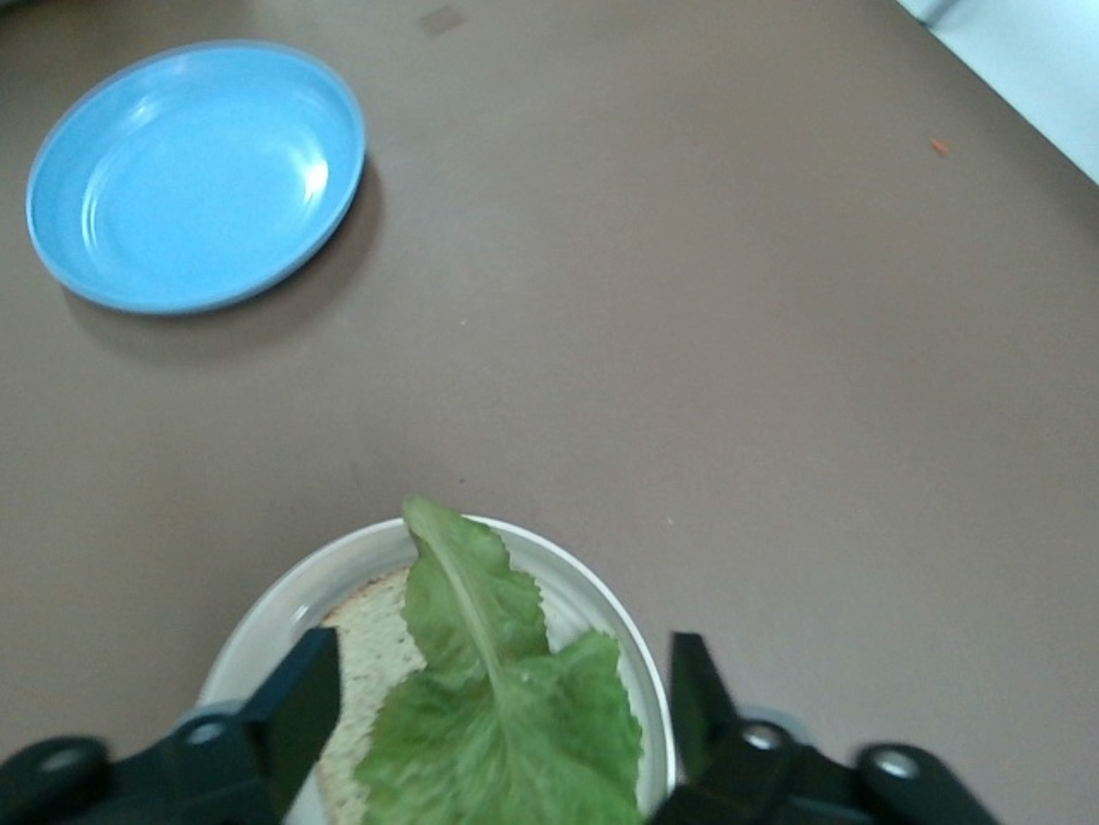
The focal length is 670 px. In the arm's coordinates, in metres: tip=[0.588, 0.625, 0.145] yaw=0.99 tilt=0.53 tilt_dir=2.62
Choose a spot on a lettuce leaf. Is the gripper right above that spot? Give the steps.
Lettuce leaf: at (509, 731)
Spot straight below the gripper: (532, 672)
Error right in the picture: about -0.007 m
Error up in the picture: about -0.019 m
Picture right, in the arm's axes = (cos(yaw), sin(yaw)) = (cos(0.99), sin(0.99)) = (0.549, 0.836)
Picture up, in the arm's axes = (-sin(yaw), cos(yaw)) = (-0.836, 0.549)
Move = error right * picture right + error up * picture up = -0.007 * (0.549, 0.836) + (-0.019) * (-0.836, 0.549) = (0.012, -0.016) m
Target = tip + move = (0.588, 0.625) + (0.012, -0.016) = (0.600, 0.609) m
Distance to move = sqrt(0.012^2 + (-0.016)^2) = 0.02000 m
Lined up (within 0.02 m)? 0.02000 >= 0.02, so no
